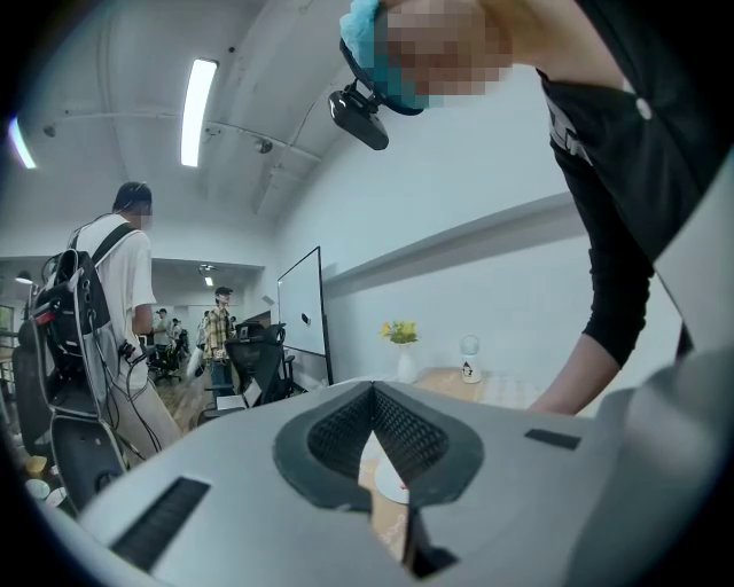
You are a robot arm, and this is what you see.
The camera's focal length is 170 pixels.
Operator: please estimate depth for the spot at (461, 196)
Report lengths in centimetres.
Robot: about 74 cm
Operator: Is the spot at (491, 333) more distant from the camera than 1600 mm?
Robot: nope
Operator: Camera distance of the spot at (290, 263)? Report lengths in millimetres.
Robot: about 2250 mm
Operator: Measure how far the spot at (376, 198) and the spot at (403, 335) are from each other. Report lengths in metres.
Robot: about 0.95 m
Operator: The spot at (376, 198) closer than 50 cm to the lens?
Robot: nope
